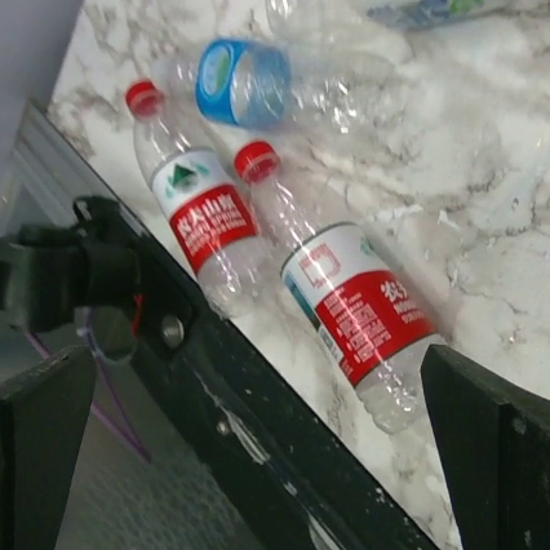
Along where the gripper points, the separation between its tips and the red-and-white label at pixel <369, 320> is 11.3 cm.
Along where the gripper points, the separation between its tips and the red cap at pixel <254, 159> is 25.1 cm.
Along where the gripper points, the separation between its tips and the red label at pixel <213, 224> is 21.8 cm.
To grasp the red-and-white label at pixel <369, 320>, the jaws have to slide right.
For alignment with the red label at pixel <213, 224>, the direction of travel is left.
